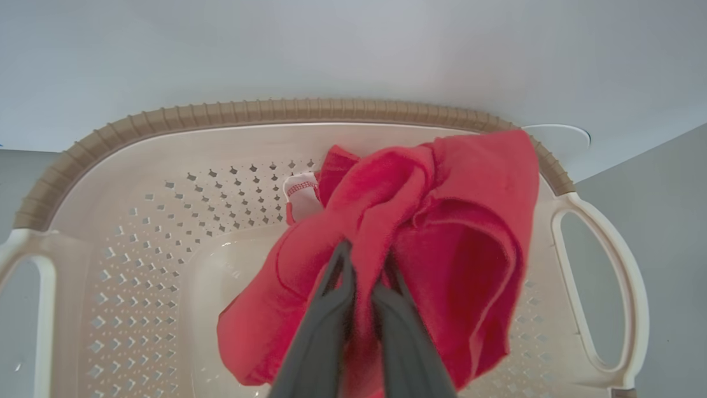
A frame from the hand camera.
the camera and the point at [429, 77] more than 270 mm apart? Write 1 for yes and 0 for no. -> 0
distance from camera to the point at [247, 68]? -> 161 mm
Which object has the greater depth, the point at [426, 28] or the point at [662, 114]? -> the point at [662, 114]
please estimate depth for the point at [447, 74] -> 164 mm
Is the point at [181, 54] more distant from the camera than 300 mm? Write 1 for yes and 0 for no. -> 0
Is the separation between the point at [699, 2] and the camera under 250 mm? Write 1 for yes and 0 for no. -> 1
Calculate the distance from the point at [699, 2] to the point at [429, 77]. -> 116 mm
